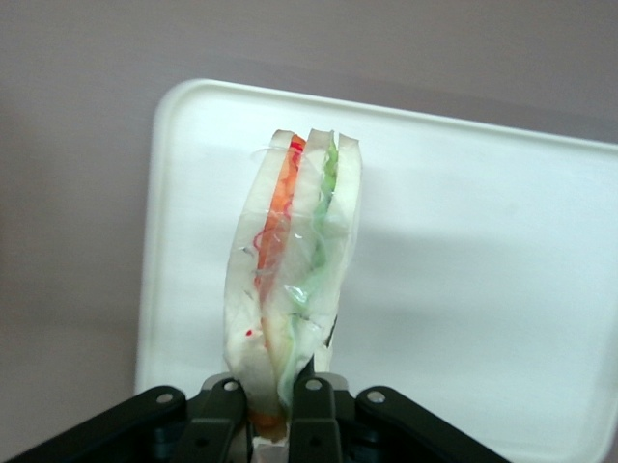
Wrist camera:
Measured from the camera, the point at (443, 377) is twelve inches away.
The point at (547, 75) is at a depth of ten inches.
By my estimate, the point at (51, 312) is eleven inches from the camera.
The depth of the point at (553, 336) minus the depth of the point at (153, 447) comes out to eight inches.
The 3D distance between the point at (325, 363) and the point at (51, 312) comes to ten inches.
